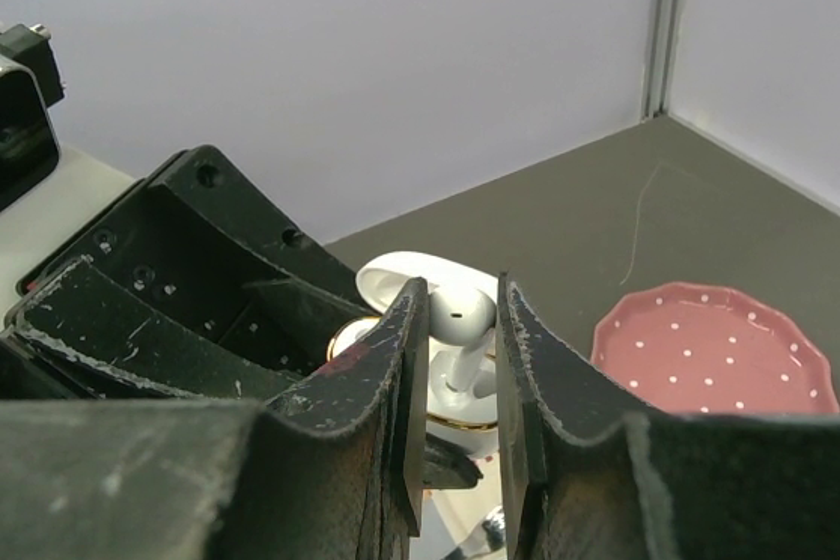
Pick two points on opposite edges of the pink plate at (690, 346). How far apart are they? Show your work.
Real span ≈ 18.9 cm
Edge pixels: (593, 346), (818, 350)
Apparent span = √((818 − 593)² + (350 − 346)²) = 225 px
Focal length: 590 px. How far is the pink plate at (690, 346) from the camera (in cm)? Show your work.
Distance from the camera = focal length × real span ÷ apparent span = 590 × 18.9 ÷ 225 = 49.6 cm
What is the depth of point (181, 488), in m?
0.031
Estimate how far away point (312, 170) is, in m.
0.681
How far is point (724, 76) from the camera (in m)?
0.785
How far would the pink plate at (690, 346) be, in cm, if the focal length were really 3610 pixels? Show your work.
Distance from the camera = focal length × real span ÷ apparent span = 3610 × 18.9 ÷ 225 = 303.2 cm
